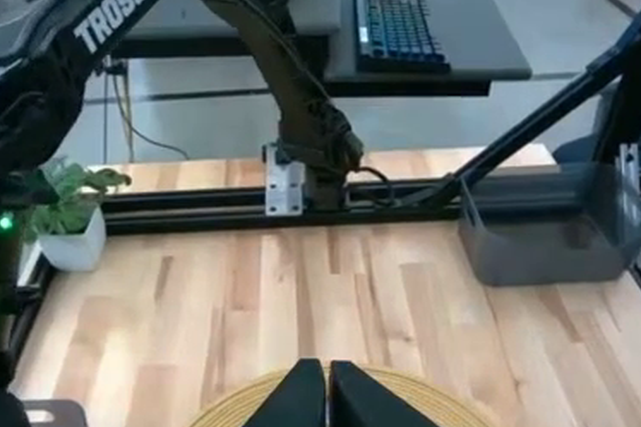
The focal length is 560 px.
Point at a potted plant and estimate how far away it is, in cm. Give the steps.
Position in the image: (65, 223)
Endpoints: (50, 261), (87, 169)
Size in pixels = sqrt((87 - 50)^2 + (261 - 169)^2) = 99 px
True size ≈ 12.4 cm
Depth = focal length * true size / size in pixels = 560 * 12.4 / 99 = 70.1 cm
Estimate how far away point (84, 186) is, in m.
0.680
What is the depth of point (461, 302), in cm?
64.8
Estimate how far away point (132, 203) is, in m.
0.800
